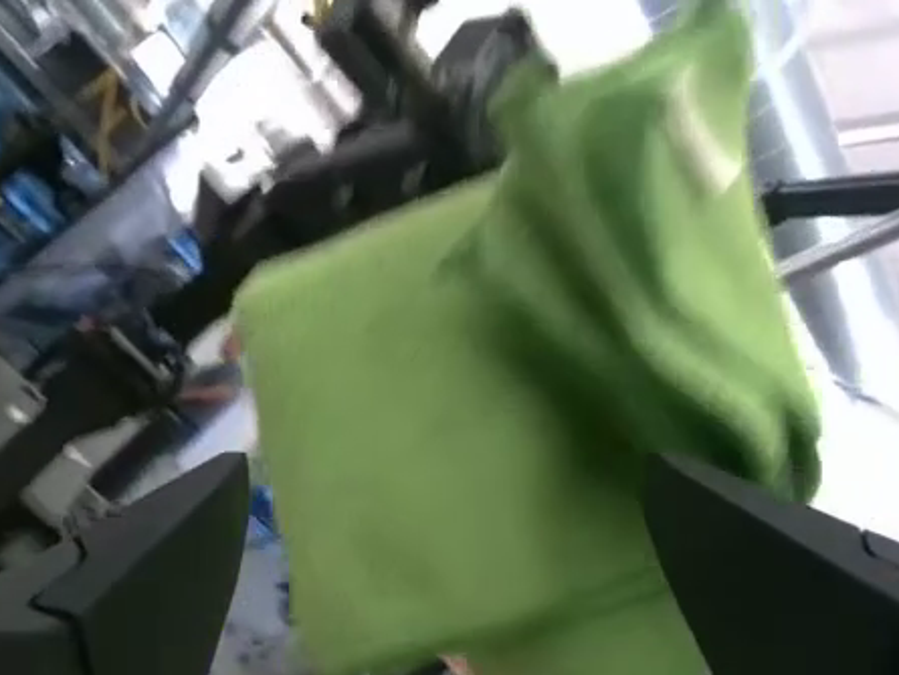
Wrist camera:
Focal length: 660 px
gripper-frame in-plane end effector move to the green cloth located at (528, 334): right by 2.1 cm, up by 1.2 cm
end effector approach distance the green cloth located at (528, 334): 4.7 cm
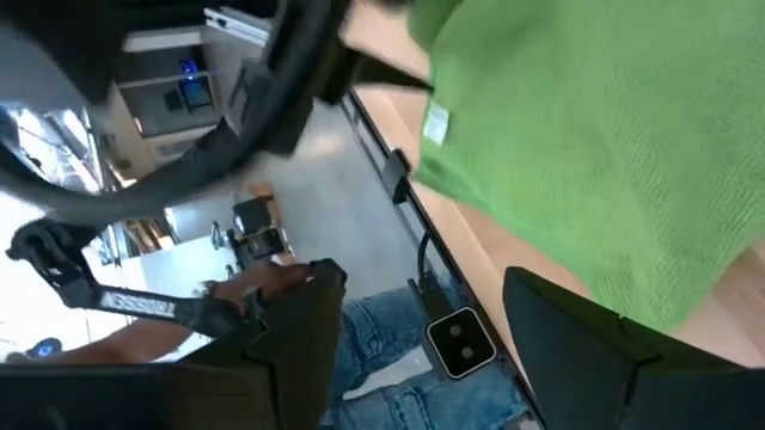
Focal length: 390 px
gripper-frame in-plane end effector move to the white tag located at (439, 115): right by 2.7 cm, up by 2.9 cm
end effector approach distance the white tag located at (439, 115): 17.4 cm
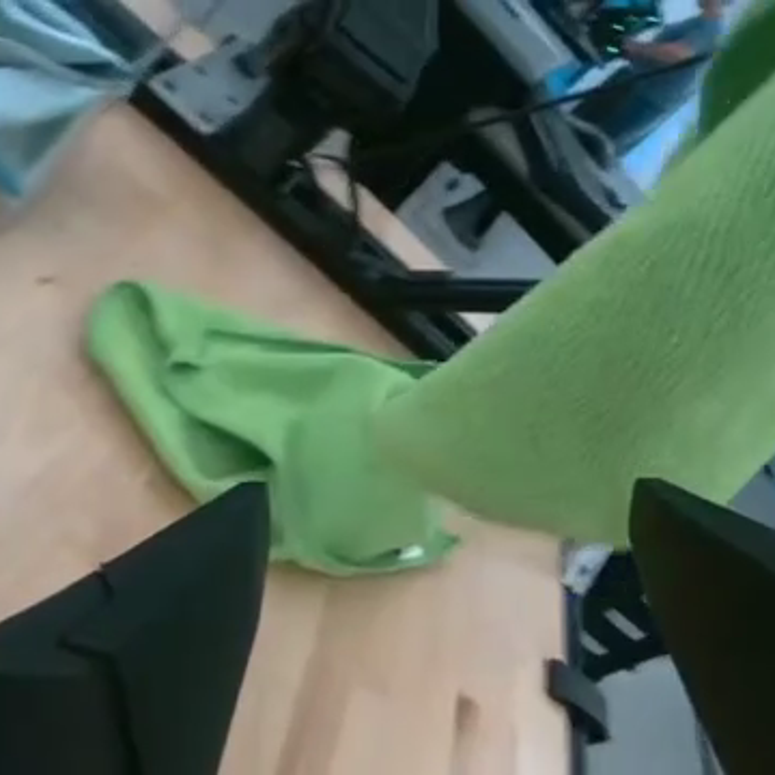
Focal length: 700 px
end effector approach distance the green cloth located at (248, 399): 23.2 cm
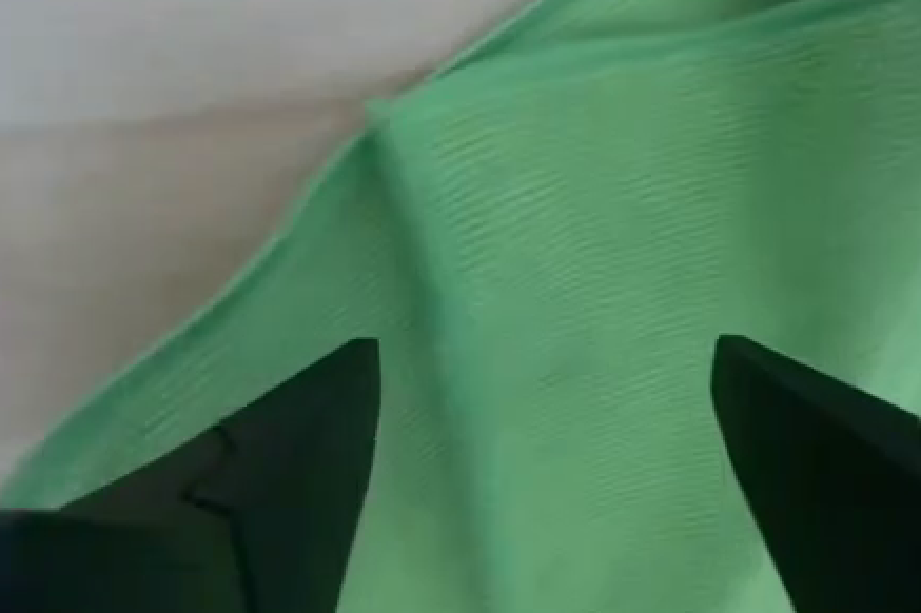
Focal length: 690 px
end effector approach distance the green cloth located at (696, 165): 4.5 cm
